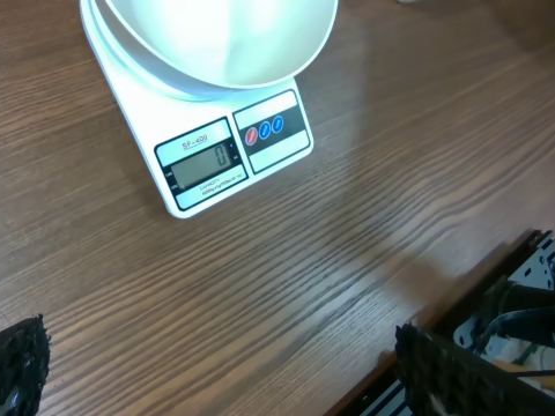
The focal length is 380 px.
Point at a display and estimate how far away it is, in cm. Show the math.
Pixel: (208, 162)
Edge pixels: (176, 178), (227, 153)
Apparent size = √((227 - 176)² + (178 - 153)²) = 57 px
Physical size ≈ 4.7 cm
Depth = focal length · physical size / apparent size = 380 · 4.7 / 57 = 31.3 cm
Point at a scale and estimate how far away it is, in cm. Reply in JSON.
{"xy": [219, 140], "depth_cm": 30.3}
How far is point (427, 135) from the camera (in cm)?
43.3
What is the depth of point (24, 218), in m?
0.26
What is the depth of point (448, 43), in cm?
45.1
